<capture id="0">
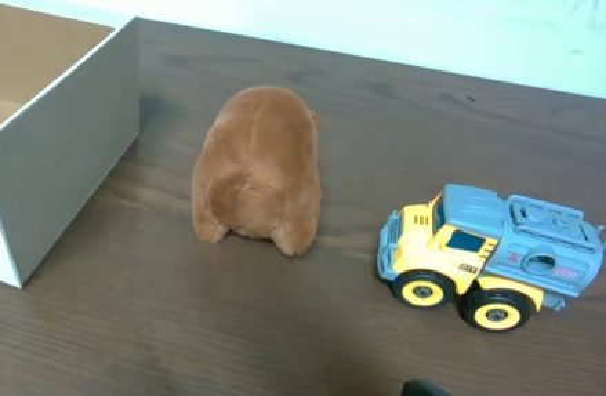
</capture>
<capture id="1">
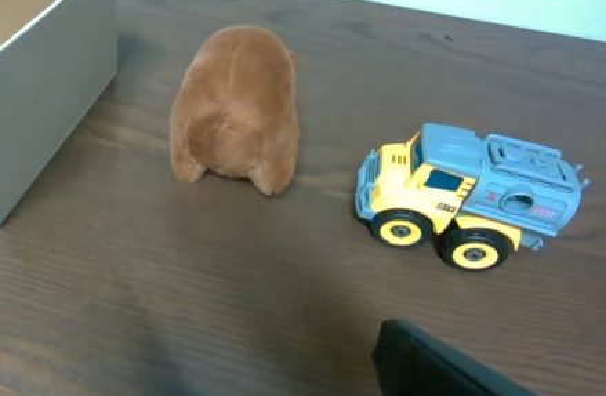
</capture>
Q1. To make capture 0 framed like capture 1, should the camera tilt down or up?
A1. down

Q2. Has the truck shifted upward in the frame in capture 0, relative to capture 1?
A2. no

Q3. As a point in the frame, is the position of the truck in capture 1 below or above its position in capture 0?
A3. above

